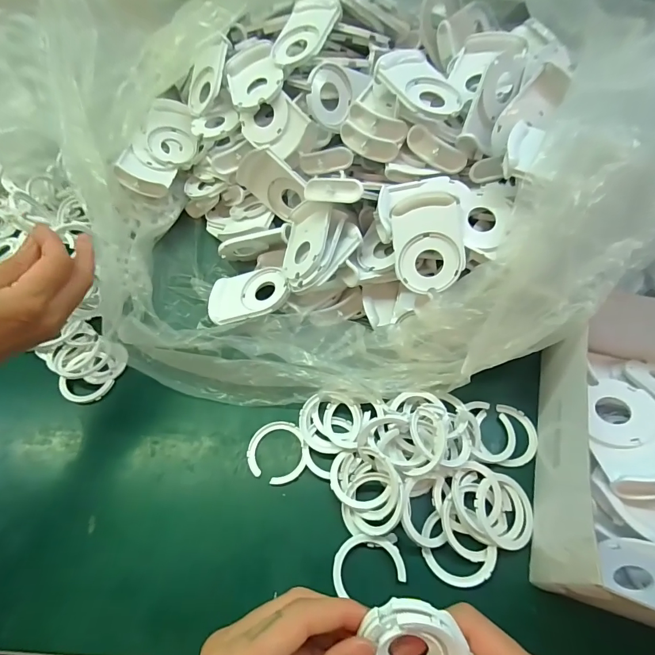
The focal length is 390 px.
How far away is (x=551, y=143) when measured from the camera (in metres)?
0.300

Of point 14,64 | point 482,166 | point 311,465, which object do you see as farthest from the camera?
point 14,64

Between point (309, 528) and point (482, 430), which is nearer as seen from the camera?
point (309, 528)

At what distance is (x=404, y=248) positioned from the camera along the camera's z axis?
1.110ft

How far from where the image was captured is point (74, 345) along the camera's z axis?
1.281ft

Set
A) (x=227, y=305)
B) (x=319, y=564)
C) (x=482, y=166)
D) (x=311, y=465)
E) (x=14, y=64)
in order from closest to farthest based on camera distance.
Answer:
(x=319, y=564) → (x=311, y=465) → (x=482, y=166) → (x=227, y=305) → (x=14, y=64)

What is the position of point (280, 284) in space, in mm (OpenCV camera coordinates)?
(-46, -42, 387)

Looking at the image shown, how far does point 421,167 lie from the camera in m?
0.367

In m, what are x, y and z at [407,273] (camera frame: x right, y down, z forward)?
(0.069, -0.046, 0.339)

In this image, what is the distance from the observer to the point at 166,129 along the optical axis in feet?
1.512

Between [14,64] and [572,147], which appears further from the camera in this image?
[14,64]

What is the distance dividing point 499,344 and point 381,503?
14.6cm

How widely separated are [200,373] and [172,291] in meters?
0.116

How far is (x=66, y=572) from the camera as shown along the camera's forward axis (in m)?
0.294

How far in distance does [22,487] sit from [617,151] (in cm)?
52.5

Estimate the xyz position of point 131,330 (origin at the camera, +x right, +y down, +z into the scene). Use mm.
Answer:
(-188, 2, 377)

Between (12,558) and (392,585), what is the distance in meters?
0.286

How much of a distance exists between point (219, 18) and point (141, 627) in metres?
0.550

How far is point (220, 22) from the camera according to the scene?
0.411m

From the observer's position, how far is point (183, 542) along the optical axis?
0.300 m

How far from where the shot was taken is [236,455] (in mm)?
335

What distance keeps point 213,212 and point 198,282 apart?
0.353 feet

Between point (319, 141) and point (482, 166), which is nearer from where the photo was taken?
point (482, 166)
